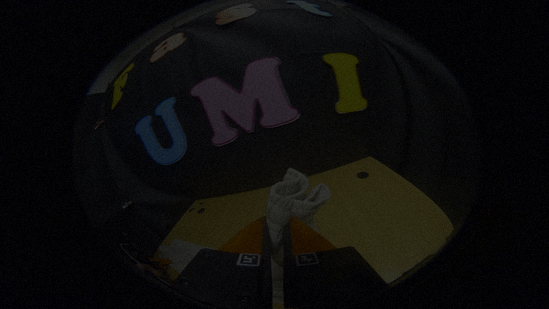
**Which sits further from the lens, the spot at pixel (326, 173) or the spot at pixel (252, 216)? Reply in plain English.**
The spot at pixel (326, 173) is more distant.

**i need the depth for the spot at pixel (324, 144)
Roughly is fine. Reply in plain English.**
57 cm or so.

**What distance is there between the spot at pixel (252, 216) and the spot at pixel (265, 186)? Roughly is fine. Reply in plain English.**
20 cm or so.

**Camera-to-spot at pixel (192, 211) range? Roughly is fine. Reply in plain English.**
Depth: 65 cm.

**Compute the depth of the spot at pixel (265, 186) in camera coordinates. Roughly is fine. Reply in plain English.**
Roughly 68 cm.

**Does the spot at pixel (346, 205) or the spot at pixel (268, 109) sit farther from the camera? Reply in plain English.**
The spot at pixel (268, 109) sits farther back.

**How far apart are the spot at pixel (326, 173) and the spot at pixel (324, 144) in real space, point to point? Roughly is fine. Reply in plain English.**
16 cm

